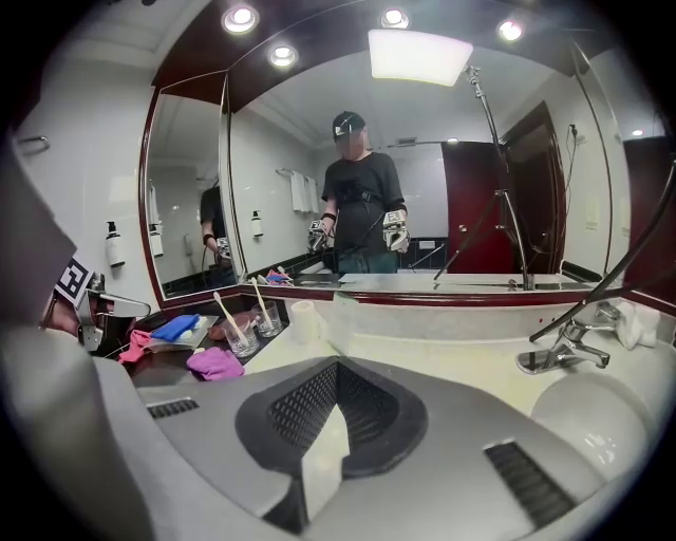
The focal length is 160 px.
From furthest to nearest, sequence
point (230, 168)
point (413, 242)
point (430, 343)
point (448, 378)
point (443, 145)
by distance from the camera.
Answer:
point (413, 242)
point (443, 145)
point (230, 168)
point (430, 343)
point (448, 378)

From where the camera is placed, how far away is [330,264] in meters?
1.904

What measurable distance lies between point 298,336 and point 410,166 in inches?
93.44

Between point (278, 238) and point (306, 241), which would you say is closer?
point (278, 238)

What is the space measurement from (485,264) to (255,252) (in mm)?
2083

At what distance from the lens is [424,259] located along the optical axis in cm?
234.4

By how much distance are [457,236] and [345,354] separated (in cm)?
167.3

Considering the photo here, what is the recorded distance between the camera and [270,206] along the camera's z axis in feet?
3.597

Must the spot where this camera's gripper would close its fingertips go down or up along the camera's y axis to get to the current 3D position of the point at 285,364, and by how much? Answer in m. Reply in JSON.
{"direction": "down", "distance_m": 0.162}

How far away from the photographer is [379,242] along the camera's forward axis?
0.970 m

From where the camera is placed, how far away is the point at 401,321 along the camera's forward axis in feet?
1.218

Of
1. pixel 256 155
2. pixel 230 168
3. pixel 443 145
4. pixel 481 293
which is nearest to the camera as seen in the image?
pixel 481 293

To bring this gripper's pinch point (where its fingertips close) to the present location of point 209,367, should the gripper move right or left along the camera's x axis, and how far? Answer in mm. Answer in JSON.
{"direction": "left", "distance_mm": 298}

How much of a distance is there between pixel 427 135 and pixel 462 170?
2.030 feet

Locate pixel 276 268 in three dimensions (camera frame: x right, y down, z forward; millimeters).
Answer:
(-489, -45, 1179)

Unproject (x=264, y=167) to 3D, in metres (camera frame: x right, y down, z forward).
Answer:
(-0.563, -0.805, 0.998)

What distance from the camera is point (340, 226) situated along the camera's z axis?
3.346 feet

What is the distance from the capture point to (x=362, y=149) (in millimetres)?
840

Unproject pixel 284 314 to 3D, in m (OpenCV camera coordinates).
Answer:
(-0.186, 0.134, 0.514)

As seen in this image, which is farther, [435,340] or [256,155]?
[256,155]

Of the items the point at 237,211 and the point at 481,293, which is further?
the point at 237,211

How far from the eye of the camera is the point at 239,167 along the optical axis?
0.798 m

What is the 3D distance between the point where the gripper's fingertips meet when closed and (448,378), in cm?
30.7

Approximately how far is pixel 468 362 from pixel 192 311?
36.47 inches

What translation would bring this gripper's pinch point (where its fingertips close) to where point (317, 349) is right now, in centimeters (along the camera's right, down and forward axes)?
(-5.1, 14.0, 28.3)

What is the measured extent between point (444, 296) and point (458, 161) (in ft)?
5.719

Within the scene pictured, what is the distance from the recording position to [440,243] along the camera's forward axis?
2183 mm
